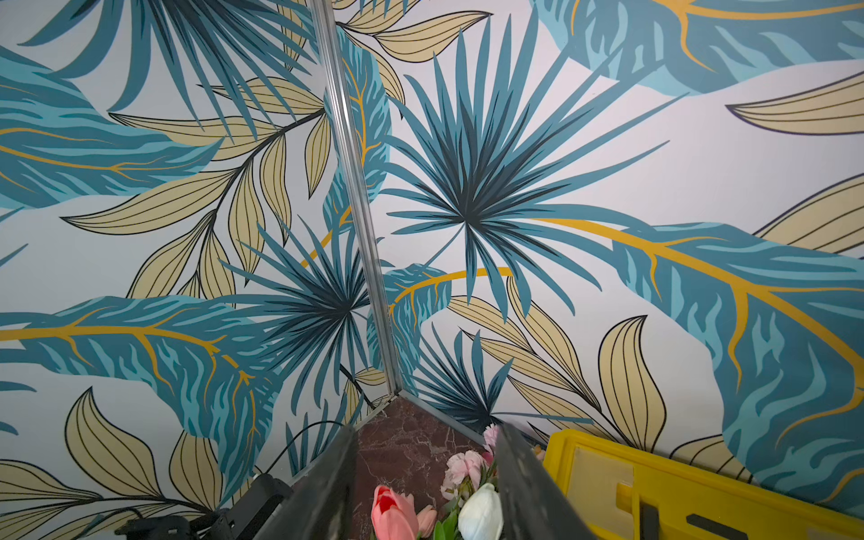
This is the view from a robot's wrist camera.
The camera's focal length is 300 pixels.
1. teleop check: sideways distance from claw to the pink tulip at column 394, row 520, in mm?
left: 24 millimeters
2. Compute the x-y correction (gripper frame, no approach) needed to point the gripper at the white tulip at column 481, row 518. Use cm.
right: 4.5 centimeters, down: 19.1 centimeters
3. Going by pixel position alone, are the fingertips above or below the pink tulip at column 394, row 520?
above
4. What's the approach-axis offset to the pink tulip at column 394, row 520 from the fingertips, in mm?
62 millimeters
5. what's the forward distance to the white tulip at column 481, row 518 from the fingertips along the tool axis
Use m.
0.072 meters
